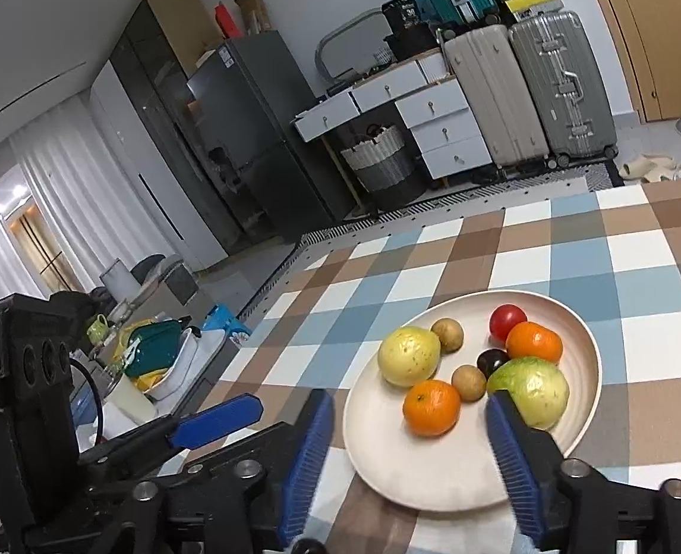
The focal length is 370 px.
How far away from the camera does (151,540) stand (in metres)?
0.052

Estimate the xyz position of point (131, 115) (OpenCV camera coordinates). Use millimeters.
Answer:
(-1703, -1278, 2335)

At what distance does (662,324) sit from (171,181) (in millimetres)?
2988

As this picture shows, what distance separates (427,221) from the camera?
1.586 m

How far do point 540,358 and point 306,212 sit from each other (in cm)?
205.9

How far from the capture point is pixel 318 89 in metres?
2.050

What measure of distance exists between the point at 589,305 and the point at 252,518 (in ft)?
0.862

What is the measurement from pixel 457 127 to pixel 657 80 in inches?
44.41

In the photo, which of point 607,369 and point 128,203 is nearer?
point 607,369

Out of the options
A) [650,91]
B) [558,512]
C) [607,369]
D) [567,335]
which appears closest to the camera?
[558,512]

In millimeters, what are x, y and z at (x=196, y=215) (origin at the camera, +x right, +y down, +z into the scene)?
(-1160, -499, 2725)

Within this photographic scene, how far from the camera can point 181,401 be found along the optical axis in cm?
67.6

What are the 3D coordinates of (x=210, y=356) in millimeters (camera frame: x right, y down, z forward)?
(-291, 165, 756)

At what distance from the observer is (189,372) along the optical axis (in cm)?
76.1

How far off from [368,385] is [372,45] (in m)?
1.965

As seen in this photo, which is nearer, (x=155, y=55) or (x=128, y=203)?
(x=155, y=55)

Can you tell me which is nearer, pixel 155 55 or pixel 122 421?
pixel 122 421

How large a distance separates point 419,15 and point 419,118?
0.515m

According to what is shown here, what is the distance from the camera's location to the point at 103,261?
8.409 feet

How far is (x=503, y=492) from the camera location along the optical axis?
15.2 centimetres

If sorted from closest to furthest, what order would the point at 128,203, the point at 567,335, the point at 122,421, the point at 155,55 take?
1. the point at 567,335
2. the point at 122,421
3. the point at 155,55
4. the point at 128,203

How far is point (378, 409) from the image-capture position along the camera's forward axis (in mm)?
255

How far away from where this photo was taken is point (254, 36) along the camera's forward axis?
1742 mm
